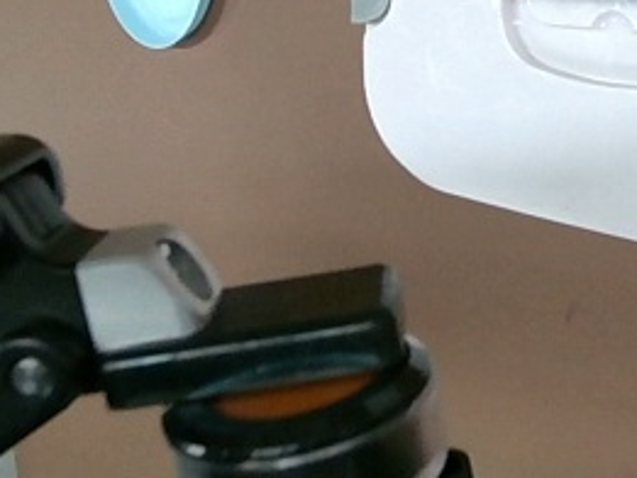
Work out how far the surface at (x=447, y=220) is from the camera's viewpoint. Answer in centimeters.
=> The surface at (x=447, y=220) sits about 72.2 centimeters away.
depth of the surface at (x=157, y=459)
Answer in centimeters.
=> 118.3 centimeters.
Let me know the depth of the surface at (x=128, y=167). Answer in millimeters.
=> Depth: 1078 millimeters.
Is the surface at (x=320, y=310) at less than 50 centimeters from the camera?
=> Yes.
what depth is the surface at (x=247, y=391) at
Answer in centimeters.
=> Somewhere near 24.5 centimeters.
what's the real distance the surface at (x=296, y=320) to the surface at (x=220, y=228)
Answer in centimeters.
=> 73.1 centimeters
